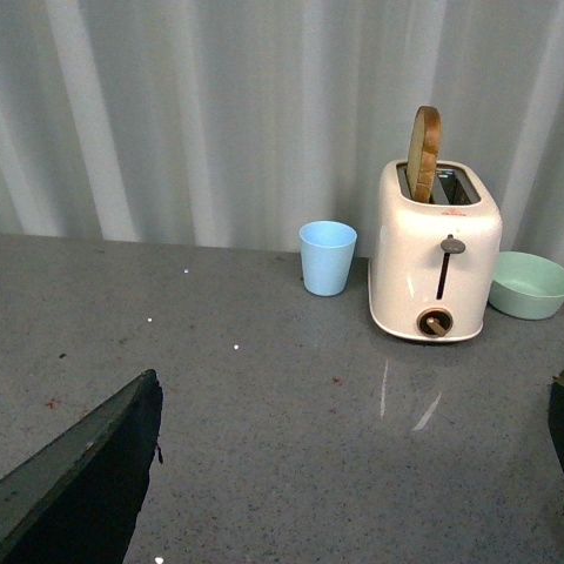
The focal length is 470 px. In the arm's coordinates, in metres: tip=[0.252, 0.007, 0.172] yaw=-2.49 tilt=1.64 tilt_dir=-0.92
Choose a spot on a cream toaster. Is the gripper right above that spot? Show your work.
Cream toaster: pixel (435, 252)
Spot straight below the gripper: below the picture
Gap right in the picture ≈ 0.125 m
Gap up in the picture ≈ 0.376 m
Picture right, in the arm's axes = (cos(yaw), sin(yaw)) = (cos(-2.49), sin(-2.49)) = (-0.795, -0.606)
Picture up, in the arm's axes = (-sin(yaw), cos(yaw)) = (0.606, -0.795)
Move = gap right · picture right + gap up · picture up = 0.125 · (-0.795, -0.606) + 0.376 · (0.606, -0.795) = (0.128, -0.375) m
New position = tip + move = (0.252, 0.007) + (0.128, -0.375) = (0.380, -0.368) m
Distance to move = √(0.128² + (-0.375)²) = 0.396 m
Lined up (within 0.02 m)? 0.396 ≥ 0.02, so no
